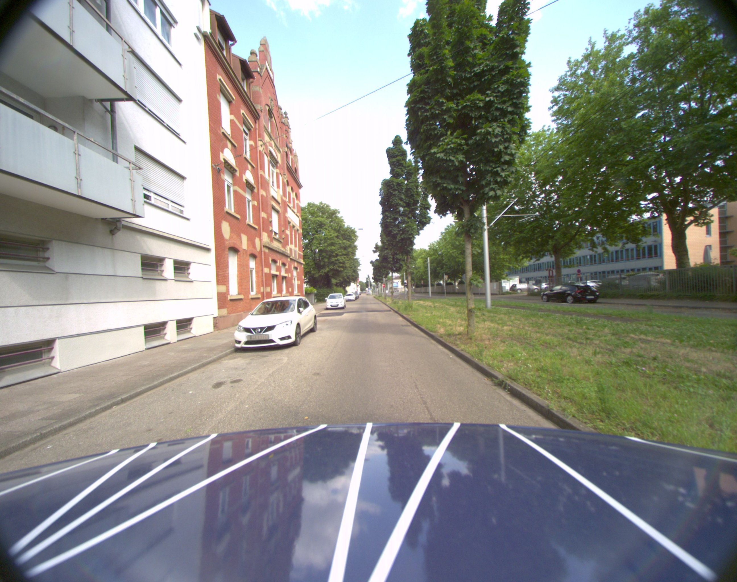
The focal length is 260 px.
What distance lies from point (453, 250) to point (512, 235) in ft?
39.4

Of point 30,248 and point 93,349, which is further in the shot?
point 93,349

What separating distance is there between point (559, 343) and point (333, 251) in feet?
121

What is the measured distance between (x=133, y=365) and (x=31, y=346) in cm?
179

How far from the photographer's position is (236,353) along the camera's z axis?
23.3 ft

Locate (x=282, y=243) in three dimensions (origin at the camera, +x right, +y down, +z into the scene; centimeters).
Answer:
(-675, -389, 1990)

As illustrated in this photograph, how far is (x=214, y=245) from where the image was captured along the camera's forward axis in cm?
1113

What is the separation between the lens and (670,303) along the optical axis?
15602 millimetres

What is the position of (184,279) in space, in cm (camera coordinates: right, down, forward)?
(-680, -53, 952)

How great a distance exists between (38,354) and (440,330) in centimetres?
1021

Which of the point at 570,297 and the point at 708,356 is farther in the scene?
the point at 570,297

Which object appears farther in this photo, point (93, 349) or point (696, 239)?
point (696, 239)

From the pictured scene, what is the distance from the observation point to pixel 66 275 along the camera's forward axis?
5620 mm

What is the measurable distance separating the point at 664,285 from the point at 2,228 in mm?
29843

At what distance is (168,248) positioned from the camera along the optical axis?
8592 millimetres

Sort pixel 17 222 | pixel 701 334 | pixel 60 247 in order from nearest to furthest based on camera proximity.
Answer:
1. pixel 17 222
2. pixel 60 247
3. pixel 701 334

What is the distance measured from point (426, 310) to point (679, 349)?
12618mm

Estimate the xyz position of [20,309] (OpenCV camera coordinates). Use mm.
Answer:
(-6548, 288, 4849)

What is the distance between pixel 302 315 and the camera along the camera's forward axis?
8.55 meters

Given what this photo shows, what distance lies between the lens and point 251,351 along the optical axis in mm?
6973

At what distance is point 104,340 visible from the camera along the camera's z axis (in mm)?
6363

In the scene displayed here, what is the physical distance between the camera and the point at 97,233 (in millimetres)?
6300

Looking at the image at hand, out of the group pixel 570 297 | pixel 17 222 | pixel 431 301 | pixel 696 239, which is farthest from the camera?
pixel 696 239
